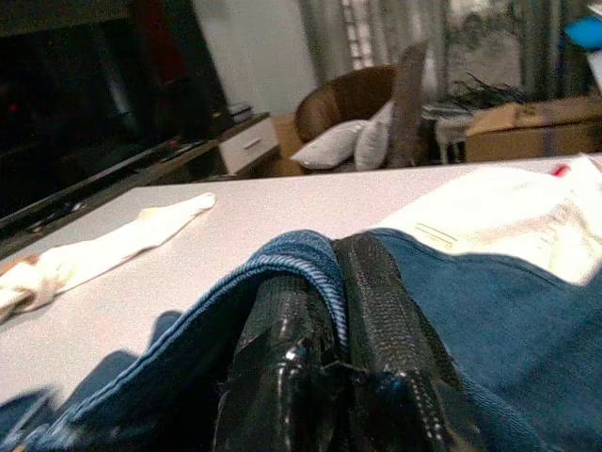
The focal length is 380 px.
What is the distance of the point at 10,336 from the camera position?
0.63 m

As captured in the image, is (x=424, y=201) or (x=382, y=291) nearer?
(x=382, y=291)

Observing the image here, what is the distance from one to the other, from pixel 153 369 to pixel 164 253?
68.7 centimetres

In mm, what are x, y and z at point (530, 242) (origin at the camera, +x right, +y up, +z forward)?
(192, -18, 314)

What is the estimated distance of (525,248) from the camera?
314mm

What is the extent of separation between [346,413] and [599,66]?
48.94 inches

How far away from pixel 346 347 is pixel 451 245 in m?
0.34

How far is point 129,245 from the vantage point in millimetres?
784

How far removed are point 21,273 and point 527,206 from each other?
82.2 centimetres

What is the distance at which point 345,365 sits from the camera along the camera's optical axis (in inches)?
2.34

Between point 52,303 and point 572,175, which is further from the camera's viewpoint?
point 52,303

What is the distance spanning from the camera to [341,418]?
0.06 meters

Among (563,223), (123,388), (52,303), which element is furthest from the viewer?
(52,303)

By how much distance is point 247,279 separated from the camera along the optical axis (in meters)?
0.07

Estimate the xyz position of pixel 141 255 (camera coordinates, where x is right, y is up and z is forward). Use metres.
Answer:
(-0.317, -0.069, 0.751)

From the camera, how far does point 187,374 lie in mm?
86

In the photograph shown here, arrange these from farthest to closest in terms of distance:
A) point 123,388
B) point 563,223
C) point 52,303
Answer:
1. point 52,303
2. point 563,223
3. point 123,388

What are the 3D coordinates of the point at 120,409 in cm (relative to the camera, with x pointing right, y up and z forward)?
(-4.3, -4.5, 9.0)

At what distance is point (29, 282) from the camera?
68.7 cm

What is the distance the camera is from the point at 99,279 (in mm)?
716

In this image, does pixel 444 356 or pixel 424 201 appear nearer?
pixel 444 356
